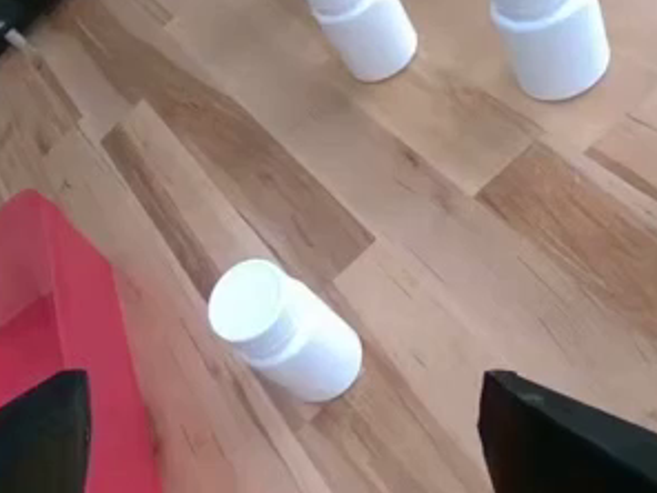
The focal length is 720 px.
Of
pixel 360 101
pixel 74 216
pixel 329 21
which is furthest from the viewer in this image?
pixel 74 216

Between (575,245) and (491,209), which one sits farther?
(491,209)

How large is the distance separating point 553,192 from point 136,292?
23.0 cm

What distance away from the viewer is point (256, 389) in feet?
1.13

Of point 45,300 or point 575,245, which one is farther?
point 45,300

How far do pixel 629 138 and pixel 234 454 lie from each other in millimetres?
220

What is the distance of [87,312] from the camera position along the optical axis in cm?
36.2

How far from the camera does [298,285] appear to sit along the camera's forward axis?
291 mm

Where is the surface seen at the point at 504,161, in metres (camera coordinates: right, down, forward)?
(0.079, -0.039, 0.345)

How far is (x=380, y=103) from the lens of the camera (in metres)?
0.40

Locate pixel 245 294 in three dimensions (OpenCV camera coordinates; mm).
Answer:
(-33, 19, 282)

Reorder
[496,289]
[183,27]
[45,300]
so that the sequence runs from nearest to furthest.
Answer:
1. [496,289]
2. [45,300]
3. [183,27]

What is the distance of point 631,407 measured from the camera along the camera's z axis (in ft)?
0.89

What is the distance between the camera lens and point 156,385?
372 mm

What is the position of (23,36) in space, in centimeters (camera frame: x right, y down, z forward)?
(-28.0, -19.3, 63.6)

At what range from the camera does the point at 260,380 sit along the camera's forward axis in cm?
34.5

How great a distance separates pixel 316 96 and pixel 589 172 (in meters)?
0.16

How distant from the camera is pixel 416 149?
370 millimetres

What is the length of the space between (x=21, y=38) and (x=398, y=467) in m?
0.53

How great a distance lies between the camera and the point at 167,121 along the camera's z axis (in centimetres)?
47.5

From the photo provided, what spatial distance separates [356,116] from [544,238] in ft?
0.42

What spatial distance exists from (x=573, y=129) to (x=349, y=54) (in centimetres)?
12.0
